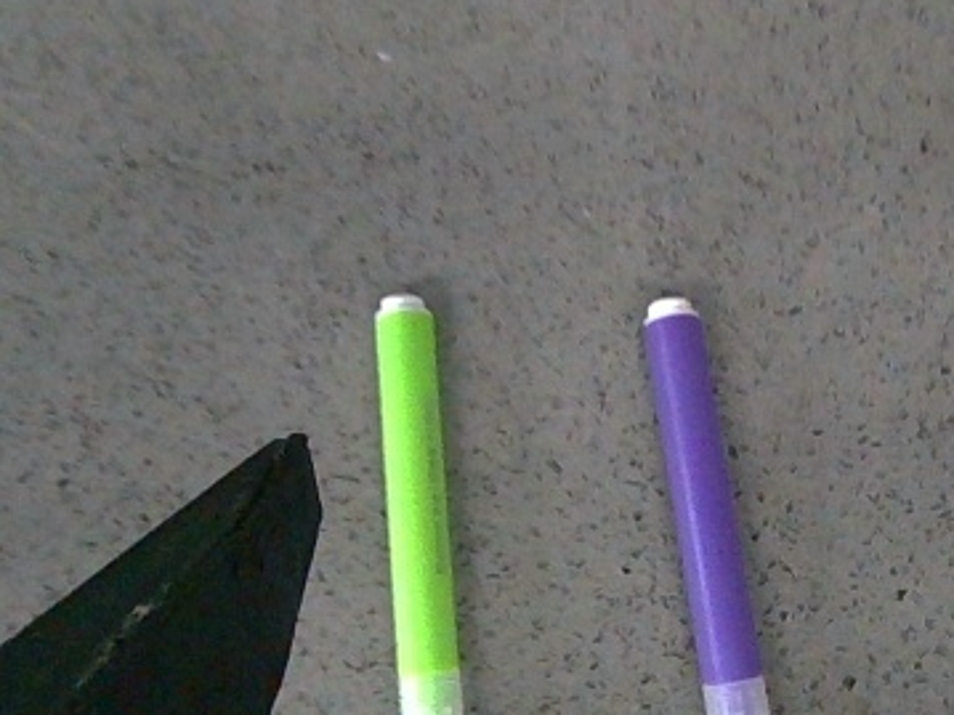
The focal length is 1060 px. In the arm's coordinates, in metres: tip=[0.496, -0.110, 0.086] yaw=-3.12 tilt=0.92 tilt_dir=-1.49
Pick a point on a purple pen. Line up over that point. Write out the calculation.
Purple pen: at (716, 575)
Where the gripper would land: (709, 613)
Gap right in the picture ≈ 0.002 m
Gap up in the picture ≈ 0.009 m
Picture right, in the arm's axes = (cos(yaw), sin(yaw)) = (cos(-3.12), sin(-3.12)) = (-1.000, -0.022)
Picture up, in the arm's axes = (-sin(yaw), cos(yaw)) = (0.022, -1.000)
Move = gap right * picture right + gap up * picture up = 0.002 * (-1.000, -0.022) + 0.009 * (0.022, -1.000) = (-0.002, -0.009) m
New position = tip + move = (0.496, -0.110) + (-0.002, -0.009) = (0.494, -0.119) m
Length of the move = sqrt((-0.002)^2 + (-0.009)^2) = 0.009 m
Lined up before moving (within 0.02 m)? 0.009 < 0.02, so yes
